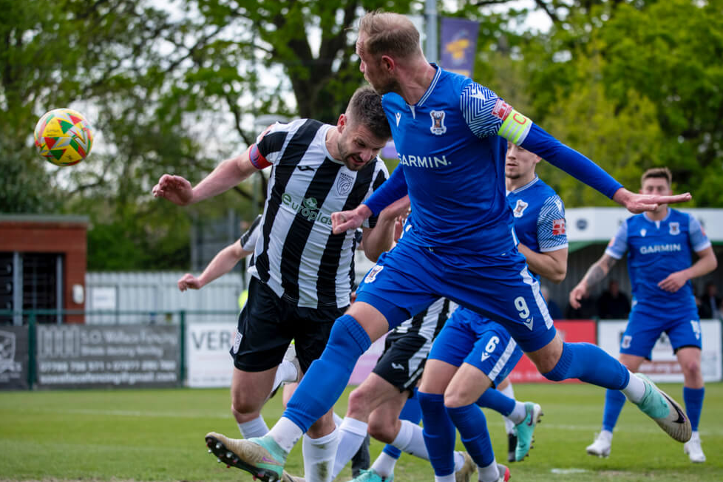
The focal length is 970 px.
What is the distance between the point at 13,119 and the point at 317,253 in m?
22.6

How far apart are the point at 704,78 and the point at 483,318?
25.8 m

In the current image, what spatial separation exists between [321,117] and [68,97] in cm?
710

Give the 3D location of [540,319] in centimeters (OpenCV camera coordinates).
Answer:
(93, 41, 500)

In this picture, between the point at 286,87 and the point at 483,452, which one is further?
the point at 286,87

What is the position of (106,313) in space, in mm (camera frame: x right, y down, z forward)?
(-5119, 1465, 19540)

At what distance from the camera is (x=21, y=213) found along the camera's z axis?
1206 inches

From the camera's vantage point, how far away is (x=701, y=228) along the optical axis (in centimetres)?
913

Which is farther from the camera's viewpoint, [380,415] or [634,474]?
[634,474]

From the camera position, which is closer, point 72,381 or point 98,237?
point 72,381

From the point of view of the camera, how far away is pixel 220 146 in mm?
37313

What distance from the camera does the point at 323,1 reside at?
83.4ft

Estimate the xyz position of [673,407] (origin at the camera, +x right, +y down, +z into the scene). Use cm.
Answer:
(188, 101, 578)

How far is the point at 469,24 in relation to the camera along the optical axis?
54.3 ft

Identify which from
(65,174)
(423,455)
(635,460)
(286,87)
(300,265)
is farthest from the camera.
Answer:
(65,174)

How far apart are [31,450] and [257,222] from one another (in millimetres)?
4043

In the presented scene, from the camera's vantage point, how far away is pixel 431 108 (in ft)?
15.3

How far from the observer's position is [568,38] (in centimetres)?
3058

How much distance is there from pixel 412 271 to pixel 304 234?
974 mm

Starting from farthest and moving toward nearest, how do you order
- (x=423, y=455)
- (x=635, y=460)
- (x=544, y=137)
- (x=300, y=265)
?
(x=635, y=460) → (x=423, y=455) → (x=300, y=265) → (x=544, y=137)

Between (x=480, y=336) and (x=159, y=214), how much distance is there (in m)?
39.0

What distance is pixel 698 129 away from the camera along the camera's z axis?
104ft

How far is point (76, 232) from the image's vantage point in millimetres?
25277
